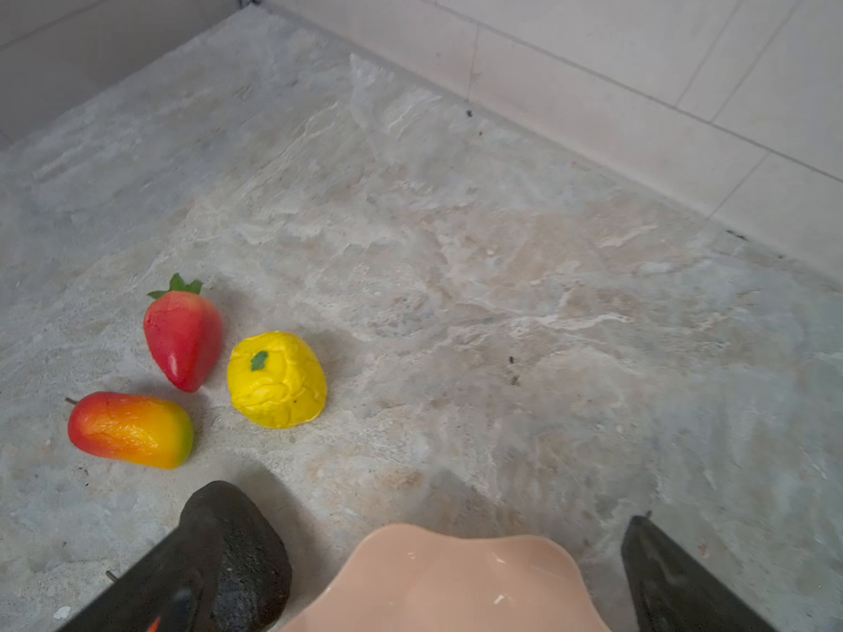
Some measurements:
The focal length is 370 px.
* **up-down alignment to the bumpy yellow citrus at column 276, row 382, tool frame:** down by 6 cm
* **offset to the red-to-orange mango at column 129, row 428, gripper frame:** left by 21 cm / down by 9 cm / forward by 13 cm
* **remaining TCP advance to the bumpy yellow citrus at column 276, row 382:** 14 cm
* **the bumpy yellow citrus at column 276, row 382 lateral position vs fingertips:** left by 10 cm
